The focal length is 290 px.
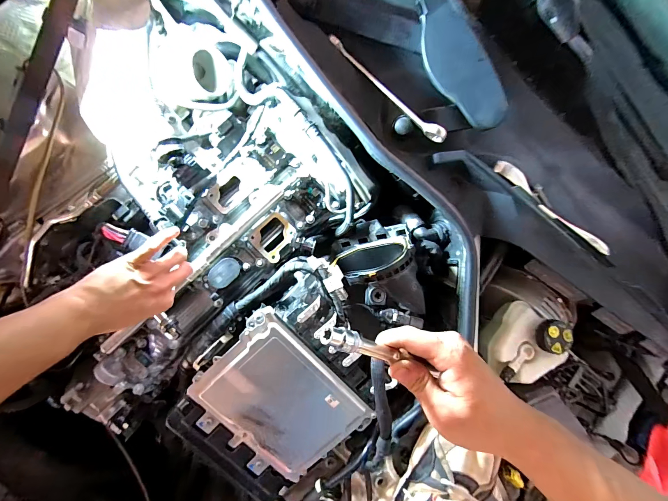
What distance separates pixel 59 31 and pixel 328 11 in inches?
12.39

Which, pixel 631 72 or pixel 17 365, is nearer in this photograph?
pixel 17 365

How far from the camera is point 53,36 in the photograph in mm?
326

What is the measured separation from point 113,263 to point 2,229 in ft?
0.739

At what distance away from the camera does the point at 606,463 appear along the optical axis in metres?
0.217

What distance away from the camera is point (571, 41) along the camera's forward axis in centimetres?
34.0

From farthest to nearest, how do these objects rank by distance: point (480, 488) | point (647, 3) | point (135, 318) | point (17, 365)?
point (647, 3) > point (480, 488) > point (135, 318) > point (17, 365)

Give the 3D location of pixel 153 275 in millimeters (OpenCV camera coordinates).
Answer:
(-213, 30, 348)

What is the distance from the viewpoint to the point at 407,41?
0.382m

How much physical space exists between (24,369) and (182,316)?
9.32 inches

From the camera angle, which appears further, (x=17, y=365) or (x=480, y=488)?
(x=480, y=488)

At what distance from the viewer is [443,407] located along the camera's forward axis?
0.734 feet

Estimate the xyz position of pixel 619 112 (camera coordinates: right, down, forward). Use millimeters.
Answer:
(356, -172, 367)

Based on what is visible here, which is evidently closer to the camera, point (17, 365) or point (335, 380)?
point (17, 365)

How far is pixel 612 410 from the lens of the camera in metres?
0.593

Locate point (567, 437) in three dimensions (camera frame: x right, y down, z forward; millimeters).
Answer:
(176, 141, 221)

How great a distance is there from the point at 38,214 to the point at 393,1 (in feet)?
1.794

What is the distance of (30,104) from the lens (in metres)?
0.343

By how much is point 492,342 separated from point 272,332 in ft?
1.120

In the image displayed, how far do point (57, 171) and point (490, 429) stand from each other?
0.593 m

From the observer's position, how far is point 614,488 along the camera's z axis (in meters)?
0.201

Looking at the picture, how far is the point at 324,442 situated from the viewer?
0.438 m

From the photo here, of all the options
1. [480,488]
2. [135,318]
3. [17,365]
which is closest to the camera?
[17,365]
